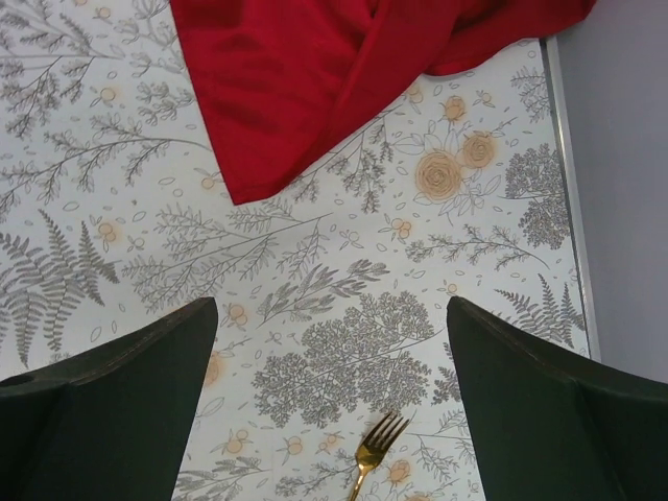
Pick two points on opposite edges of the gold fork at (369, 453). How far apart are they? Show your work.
True span ≈ 2.3 cm
Edge pixels: (359, 446), (381, 462)
Apparent span = √((381 − 359)² + (462 − 446)²) = 27 px
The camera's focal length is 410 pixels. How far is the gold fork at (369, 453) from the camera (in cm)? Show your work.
Distance from the camera = focal length × true span / apparent span = 410 × 2.3 / 27 = 34.9 cm
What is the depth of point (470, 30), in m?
0.305
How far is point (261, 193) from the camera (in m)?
0.306
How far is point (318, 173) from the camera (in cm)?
31.3
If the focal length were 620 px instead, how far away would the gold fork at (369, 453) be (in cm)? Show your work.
Distance from the camera = focal length × true span / apparent span = 620 × 2.3 / 27 = 52.8 cm
